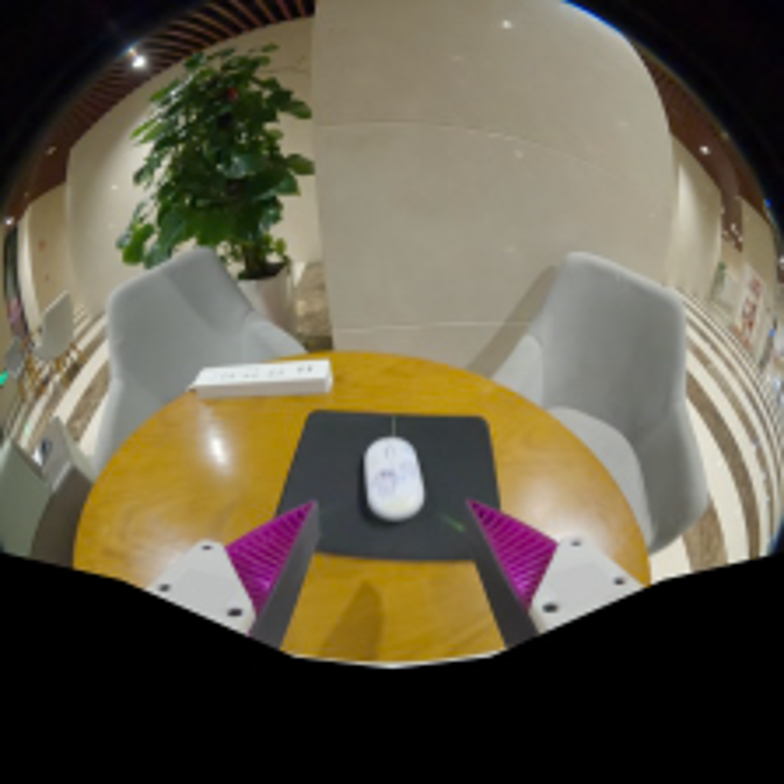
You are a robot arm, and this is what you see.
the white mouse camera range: 31 cm.
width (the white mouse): 5 cm.
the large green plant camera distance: 84 cm.
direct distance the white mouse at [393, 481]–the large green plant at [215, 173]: 133 cm.
